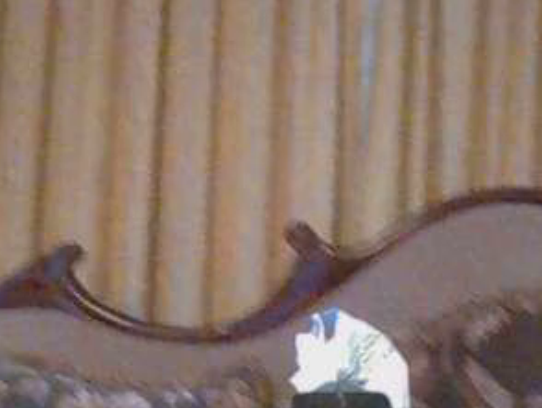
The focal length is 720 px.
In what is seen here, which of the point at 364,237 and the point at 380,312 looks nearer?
the point at 380,312

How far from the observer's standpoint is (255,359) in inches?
63.07

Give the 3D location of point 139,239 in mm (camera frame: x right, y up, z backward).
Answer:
(-406, -110, -2252)

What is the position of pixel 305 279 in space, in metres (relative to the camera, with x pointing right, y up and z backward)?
(0.082, -0.180, -1.699)

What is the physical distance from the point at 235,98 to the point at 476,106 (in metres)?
0.74

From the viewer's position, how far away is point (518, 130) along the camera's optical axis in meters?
2.17

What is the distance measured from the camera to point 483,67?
2.18 m

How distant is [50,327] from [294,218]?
795 millimetres

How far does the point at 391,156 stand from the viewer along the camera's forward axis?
2.17m

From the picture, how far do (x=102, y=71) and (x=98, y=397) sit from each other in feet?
3.78

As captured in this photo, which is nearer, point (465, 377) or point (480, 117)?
point (465, 377)

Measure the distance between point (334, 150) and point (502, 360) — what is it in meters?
0.98

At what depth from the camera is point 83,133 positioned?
228.2cm

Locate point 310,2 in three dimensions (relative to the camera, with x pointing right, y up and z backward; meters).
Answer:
(0.123, 0.608, -2.211)

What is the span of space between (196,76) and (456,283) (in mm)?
1092

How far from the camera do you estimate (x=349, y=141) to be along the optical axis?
86.03 inches

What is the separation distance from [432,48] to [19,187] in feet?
4.44

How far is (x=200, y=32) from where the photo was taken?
225.0cm

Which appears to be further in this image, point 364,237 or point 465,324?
point 364,237

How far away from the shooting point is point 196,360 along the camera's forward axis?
161.4cm

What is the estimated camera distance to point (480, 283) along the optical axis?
1.55 m
